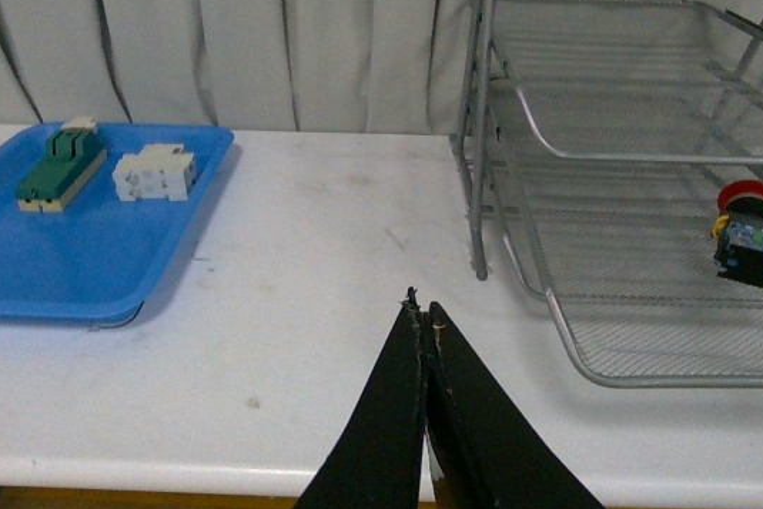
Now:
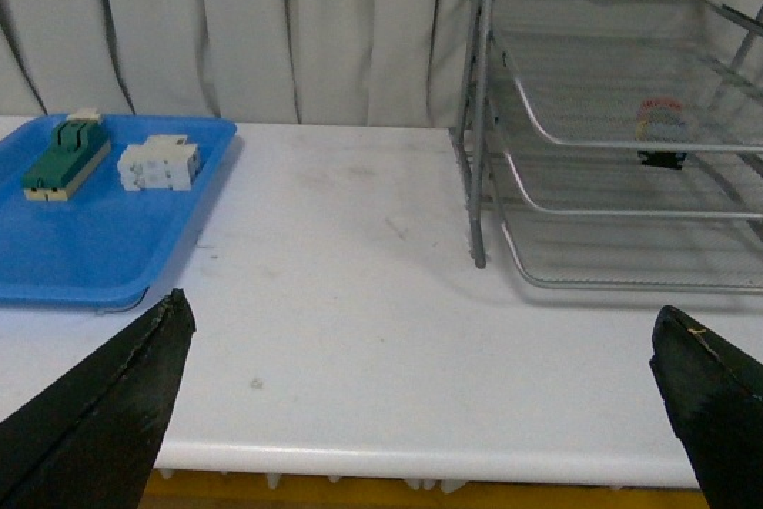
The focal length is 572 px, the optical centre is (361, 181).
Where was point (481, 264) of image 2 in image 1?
[482, 276]
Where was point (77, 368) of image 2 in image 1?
on the gripper
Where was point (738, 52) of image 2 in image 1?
[742, 59]
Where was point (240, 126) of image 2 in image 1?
[237, 133]
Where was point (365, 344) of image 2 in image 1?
[365, 360]
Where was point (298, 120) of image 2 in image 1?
[296, 127]
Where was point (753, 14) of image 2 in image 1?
[758, 21]
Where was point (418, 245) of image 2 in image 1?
[418, 257]
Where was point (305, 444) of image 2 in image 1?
[303, 466]
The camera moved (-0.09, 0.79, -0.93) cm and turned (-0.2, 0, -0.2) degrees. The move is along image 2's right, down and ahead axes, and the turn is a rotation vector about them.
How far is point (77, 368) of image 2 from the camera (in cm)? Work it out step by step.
In image 1: it moves with the camera, so can't triangulate
Depth by eye ≈ 7.8 cm
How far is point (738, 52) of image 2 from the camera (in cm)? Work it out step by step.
In image 1: (742, 59)
Lens distortion: small
Without the rotation = (742, 59) rotated by (0.2, 0, 0.2) degrees = (743, 58)
Disparity in y = 58 - 52 = 6 px, too small to triangulate
Depth by eye ≈ 61.2 cm
